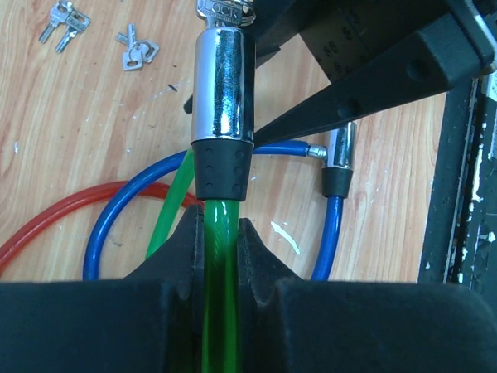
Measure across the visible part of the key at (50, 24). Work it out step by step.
Physical span ≈ 4.3 cm
Endpoints: (39, 40), (68, 1)
Apparent span = √((68 − 39)² + (40 − 1)²) = 49 px
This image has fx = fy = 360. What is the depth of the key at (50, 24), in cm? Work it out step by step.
Distance = focal length × physical span / apparent span = 360 × 4.3 / 49 = 31.6 cm
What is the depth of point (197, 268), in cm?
8.9
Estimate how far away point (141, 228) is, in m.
0.295
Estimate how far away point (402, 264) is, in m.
0.287
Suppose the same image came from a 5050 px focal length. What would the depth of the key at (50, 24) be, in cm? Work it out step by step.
Distance = focal length × physical span / apparent span = 5050 × 4.3 / 49 = 443.2 cm
